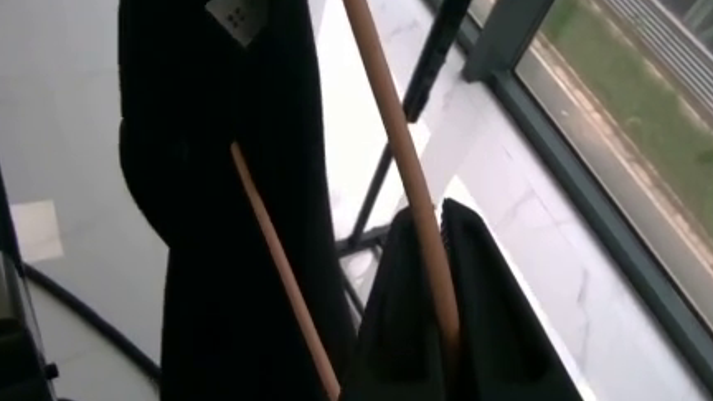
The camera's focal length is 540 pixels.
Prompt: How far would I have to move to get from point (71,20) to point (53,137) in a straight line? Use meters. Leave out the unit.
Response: 0.44

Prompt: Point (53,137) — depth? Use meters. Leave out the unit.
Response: 1.33

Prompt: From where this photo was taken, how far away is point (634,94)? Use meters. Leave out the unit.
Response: 1.45

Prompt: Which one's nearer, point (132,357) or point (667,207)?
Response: point (132,357)

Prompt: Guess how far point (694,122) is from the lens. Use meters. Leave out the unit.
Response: 1.31

